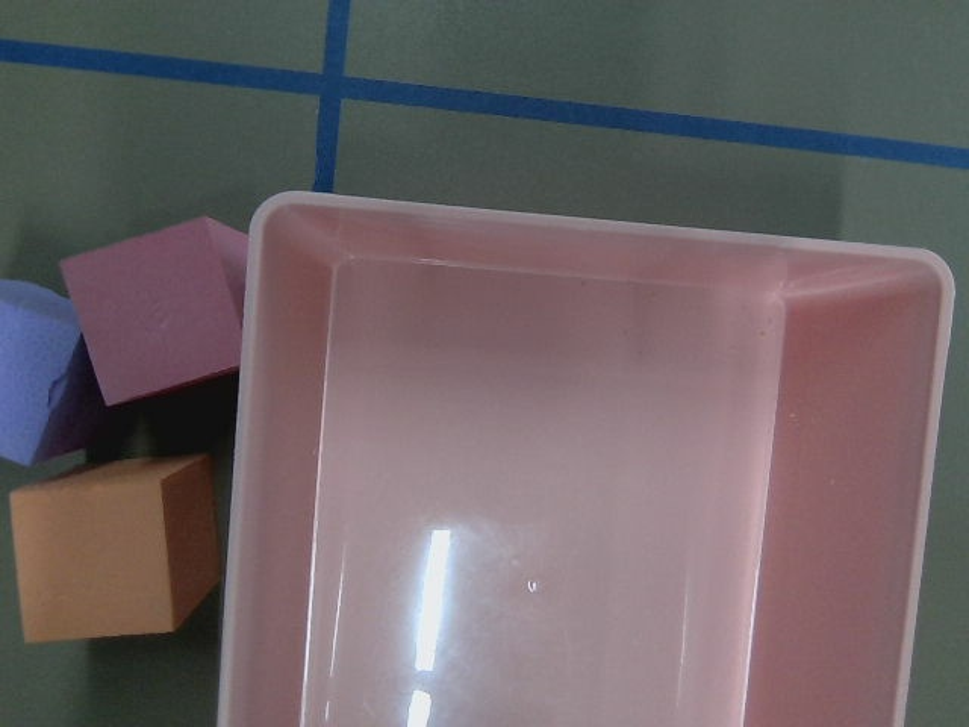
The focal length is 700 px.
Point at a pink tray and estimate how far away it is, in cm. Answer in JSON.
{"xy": [580, 473], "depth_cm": 34.6}
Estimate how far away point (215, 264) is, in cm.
27.7
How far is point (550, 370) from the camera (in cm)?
34.2
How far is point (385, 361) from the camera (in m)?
0.34
